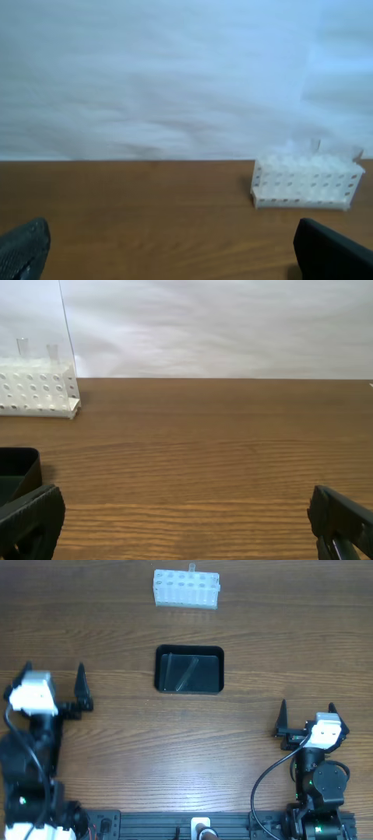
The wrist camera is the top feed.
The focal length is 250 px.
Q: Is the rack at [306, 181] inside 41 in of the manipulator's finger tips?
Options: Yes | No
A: Yes
